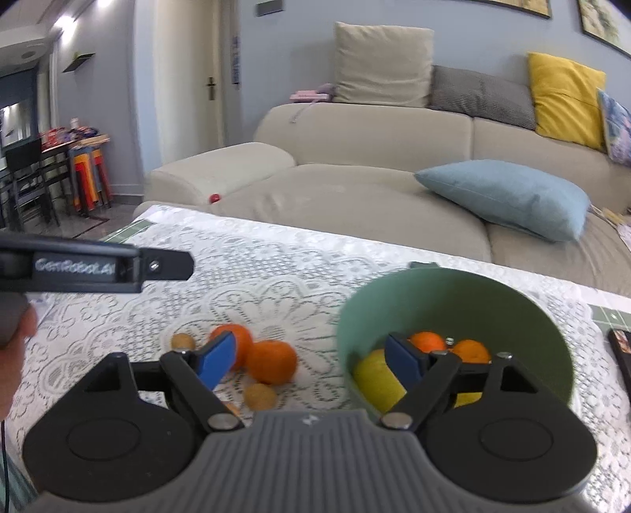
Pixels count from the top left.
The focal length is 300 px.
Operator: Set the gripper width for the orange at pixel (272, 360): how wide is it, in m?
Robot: 0.044
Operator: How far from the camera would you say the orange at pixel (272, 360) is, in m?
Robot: 0.239
